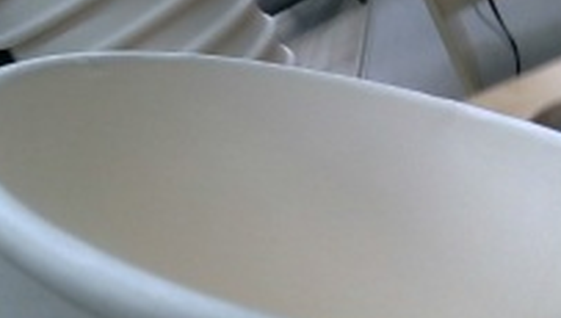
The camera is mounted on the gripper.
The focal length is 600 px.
| the point at (479, 59) distance from viewpoint | 72.4 inches |
| the point at (512, 56) camera range | 74.7 inches |
| the point at (377, 92) camera range | 4.6 inches |
| the point at (465, 125) z-depth | 4.2 inches |
| the point at (87, 100) camera distance | 3.5 inches |
| distance between the point at (512, 56) and the point at (388, 297) | 76.8 inches |
